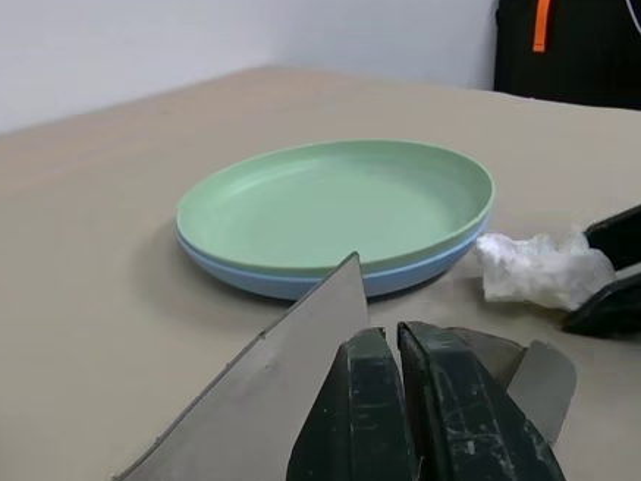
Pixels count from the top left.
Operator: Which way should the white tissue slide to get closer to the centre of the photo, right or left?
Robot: left
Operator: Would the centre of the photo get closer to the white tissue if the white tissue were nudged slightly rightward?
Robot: no
